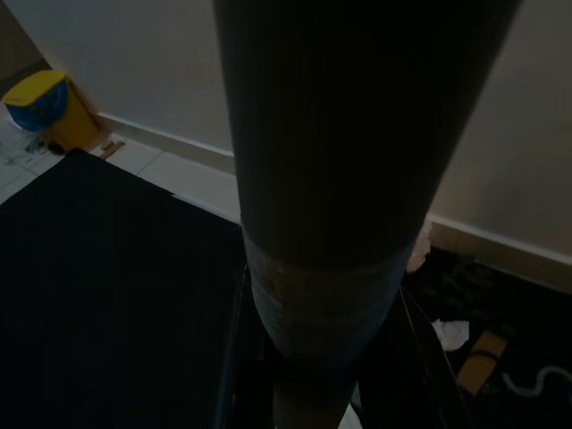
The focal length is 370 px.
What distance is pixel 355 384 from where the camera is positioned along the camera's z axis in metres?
0.082

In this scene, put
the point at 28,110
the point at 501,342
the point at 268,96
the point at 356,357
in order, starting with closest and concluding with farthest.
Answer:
the point at 268,96, the point at 356,357, the point at 501,342, the point at 28,110

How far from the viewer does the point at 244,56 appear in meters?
0.044

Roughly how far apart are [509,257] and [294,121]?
848 mm

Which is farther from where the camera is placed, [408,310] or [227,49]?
[408,310]

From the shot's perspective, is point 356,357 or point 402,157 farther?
point 356,357

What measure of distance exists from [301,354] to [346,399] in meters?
0.028

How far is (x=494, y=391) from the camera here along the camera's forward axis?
64.5 cm

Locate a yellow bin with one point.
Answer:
(53, 113)

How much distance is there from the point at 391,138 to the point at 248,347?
0.043m

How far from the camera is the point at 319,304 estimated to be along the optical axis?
0.058 m

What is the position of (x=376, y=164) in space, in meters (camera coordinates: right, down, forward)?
(0.011, -0.006, 0.045)

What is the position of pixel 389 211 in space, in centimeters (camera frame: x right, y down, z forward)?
(1.4, 0.0, 5.0)

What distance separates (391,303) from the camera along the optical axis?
6.4 cm

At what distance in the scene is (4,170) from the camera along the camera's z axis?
54.57 inches

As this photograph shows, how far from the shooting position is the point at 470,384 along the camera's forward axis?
0.653m

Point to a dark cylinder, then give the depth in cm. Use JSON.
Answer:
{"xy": [340, 178], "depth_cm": 4.7}

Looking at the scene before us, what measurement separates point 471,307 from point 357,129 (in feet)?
2.637

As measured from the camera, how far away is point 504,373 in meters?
0.659
